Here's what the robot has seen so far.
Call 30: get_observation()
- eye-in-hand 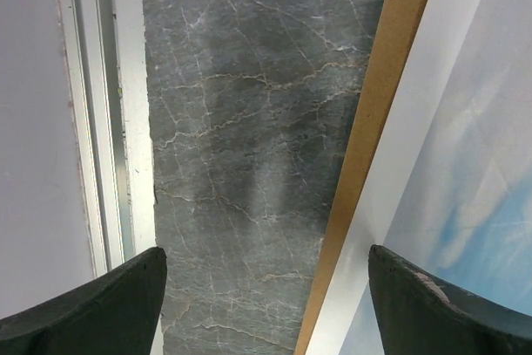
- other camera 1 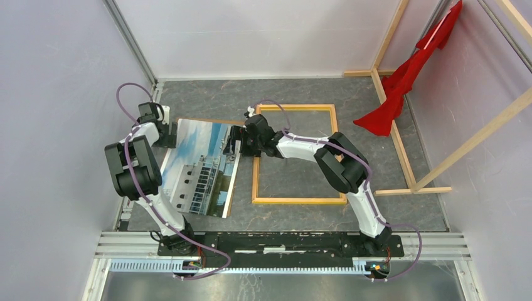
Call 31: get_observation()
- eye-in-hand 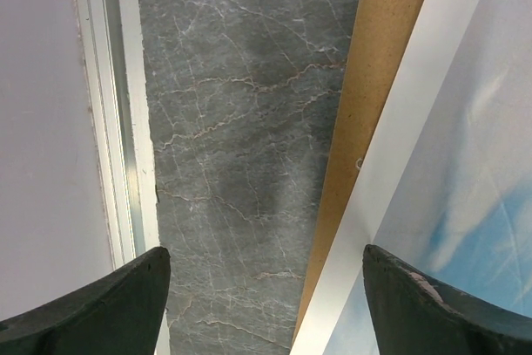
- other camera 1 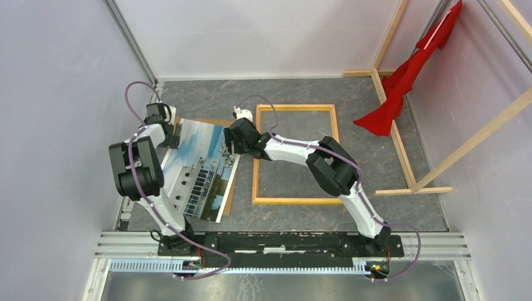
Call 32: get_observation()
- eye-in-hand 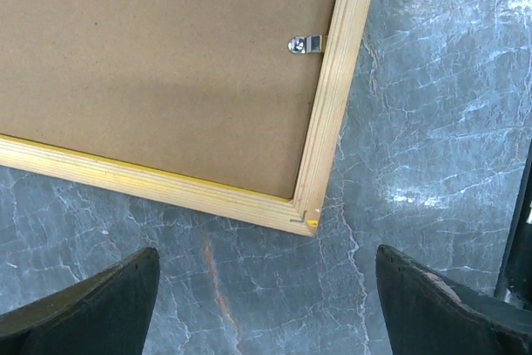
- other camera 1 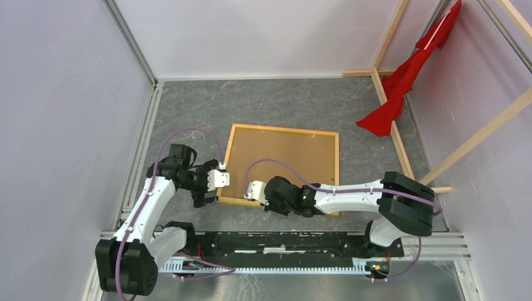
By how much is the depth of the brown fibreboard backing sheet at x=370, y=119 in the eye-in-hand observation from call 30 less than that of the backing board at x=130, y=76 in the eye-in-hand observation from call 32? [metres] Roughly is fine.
0.06 m
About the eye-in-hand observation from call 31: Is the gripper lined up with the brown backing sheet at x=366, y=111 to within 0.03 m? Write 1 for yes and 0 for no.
0
